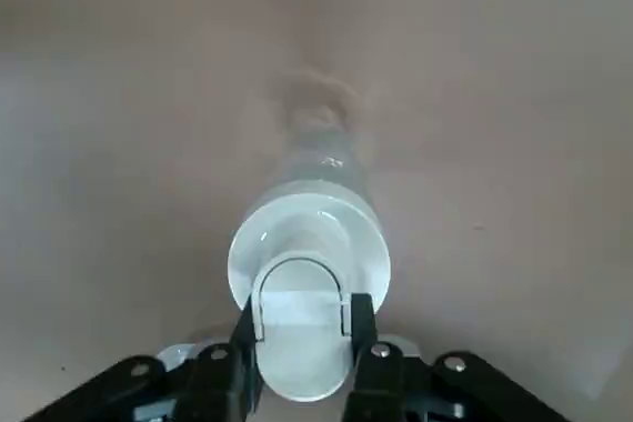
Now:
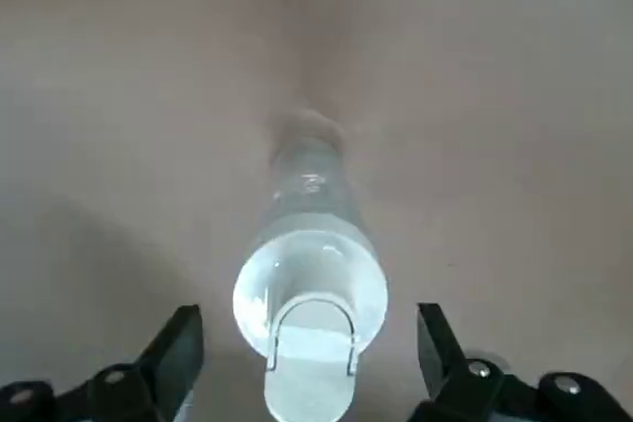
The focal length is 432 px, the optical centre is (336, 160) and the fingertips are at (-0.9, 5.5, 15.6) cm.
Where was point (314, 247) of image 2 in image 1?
[304, 211]
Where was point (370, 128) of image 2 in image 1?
[377, 92]
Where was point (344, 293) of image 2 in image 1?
[332, 256]
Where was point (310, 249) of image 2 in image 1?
[299, 214]
